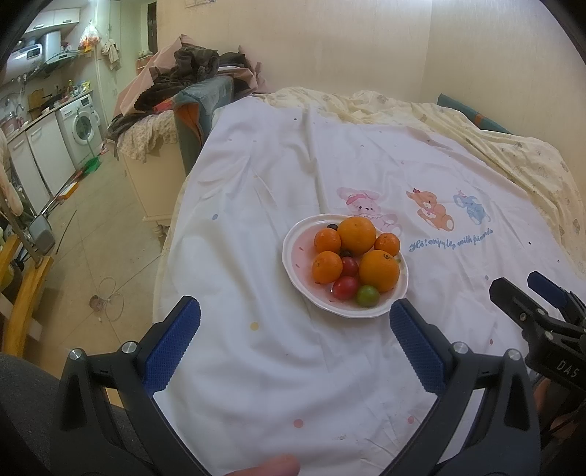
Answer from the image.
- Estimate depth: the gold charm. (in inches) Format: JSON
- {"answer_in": null}
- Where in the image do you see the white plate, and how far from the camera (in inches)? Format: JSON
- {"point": [293, 253], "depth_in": 13.1}
